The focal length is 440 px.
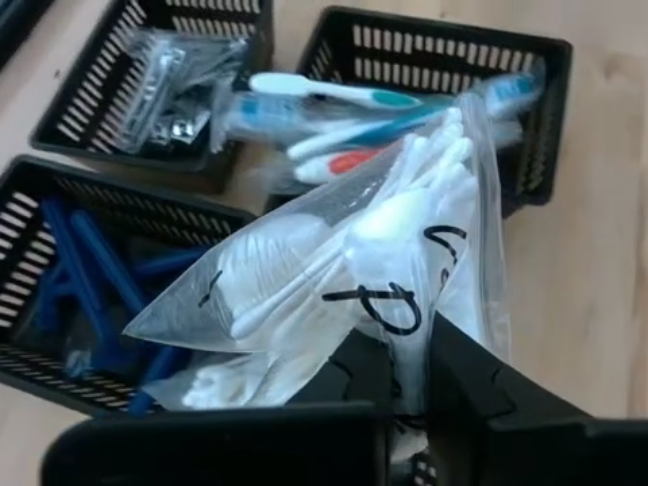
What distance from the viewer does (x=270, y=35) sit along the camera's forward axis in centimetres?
31.7

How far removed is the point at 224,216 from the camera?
0.232 m

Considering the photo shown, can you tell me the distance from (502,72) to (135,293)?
0.255 metres

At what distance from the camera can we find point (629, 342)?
224mm

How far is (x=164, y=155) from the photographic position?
0.312 metres

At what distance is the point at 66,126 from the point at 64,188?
45 millimetres

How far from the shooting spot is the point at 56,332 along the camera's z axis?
0.274 m

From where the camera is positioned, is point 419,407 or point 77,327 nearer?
point 419,407

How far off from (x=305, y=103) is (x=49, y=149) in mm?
155

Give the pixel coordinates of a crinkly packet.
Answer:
[332,276]

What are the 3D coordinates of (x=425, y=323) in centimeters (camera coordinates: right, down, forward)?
(2.1, 1.7, 9.0)

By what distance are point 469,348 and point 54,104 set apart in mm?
296

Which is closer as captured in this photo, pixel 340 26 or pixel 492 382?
pixel 492 382

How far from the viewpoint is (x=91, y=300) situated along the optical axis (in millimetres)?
254

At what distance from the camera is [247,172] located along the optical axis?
0.995 feet

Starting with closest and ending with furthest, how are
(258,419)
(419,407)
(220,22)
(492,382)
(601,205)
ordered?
(258,419) → (492,382) → (419,407) → (601,205) → (220,22)

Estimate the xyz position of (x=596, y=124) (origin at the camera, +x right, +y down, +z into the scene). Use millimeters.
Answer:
(183, -80, 278)

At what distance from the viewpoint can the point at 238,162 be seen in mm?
309
